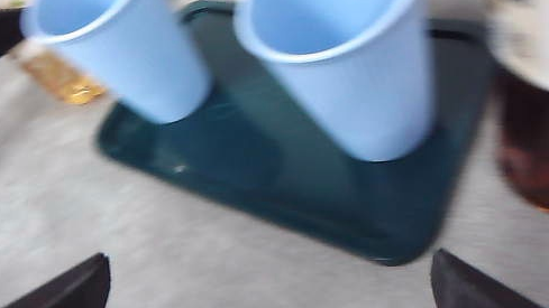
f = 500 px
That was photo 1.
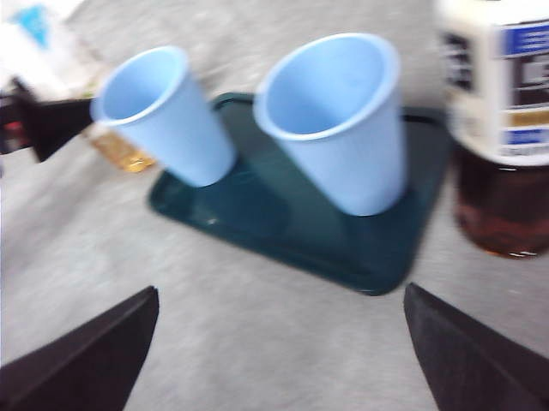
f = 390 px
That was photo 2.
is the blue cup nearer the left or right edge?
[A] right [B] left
[B] left

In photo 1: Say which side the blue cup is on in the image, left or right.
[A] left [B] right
[A] left

